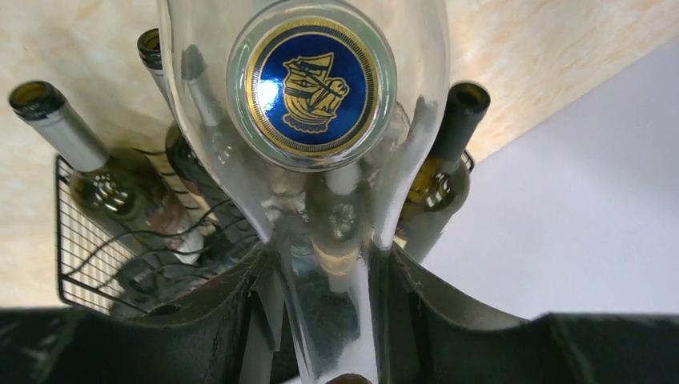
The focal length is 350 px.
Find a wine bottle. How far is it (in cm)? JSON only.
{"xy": [123, 196], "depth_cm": 30.5}
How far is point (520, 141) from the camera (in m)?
0.678
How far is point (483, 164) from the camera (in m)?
0.705
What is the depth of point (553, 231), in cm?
61.1
